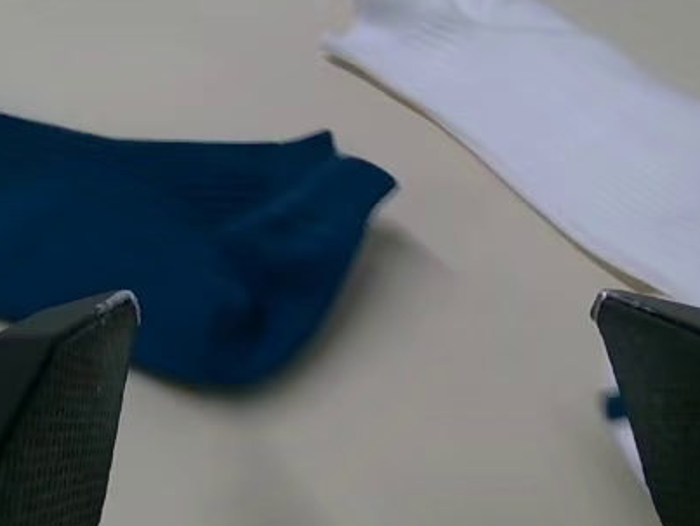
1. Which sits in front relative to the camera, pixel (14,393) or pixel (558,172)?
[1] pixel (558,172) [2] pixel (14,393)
2
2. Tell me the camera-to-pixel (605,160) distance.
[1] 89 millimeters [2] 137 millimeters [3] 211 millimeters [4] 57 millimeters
3
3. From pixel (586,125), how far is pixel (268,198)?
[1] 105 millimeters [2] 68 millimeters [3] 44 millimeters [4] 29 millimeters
1
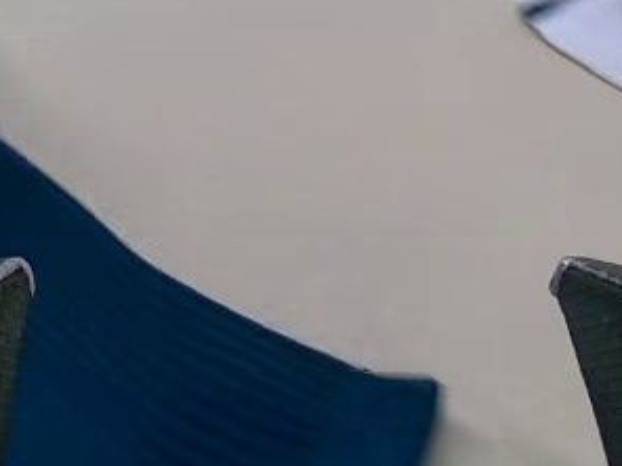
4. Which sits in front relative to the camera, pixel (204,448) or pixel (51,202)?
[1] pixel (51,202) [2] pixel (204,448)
2
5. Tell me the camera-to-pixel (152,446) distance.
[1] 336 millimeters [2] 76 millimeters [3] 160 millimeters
3
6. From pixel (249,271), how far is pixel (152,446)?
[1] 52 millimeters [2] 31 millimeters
1
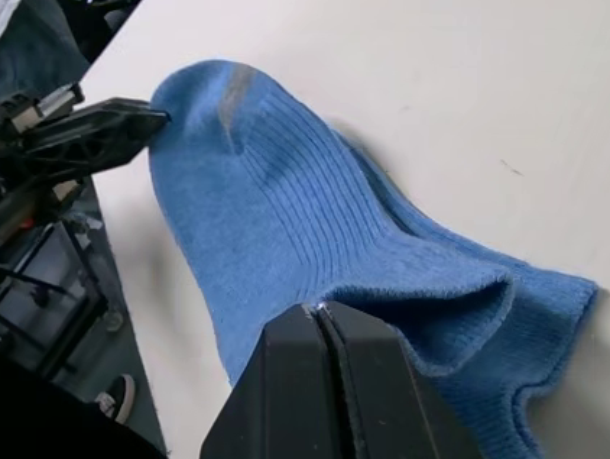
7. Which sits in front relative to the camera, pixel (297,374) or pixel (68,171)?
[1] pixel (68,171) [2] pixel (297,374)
2
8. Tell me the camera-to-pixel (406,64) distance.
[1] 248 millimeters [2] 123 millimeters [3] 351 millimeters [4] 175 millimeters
1
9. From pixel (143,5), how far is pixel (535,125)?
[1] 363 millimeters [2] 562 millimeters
2
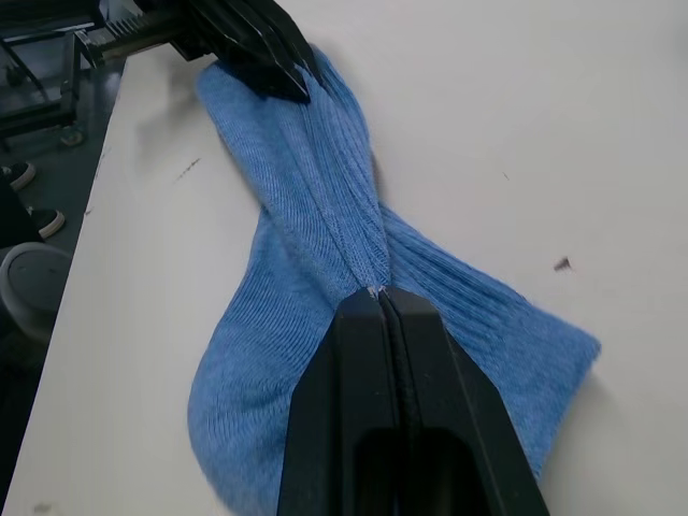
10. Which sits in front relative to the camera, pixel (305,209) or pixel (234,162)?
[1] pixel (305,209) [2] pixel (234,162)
1
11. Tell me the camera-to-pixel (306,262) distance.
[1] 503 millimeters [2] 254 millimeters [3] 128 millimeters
3
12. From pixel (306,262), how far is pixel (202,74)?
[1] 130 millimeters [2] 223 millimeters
1
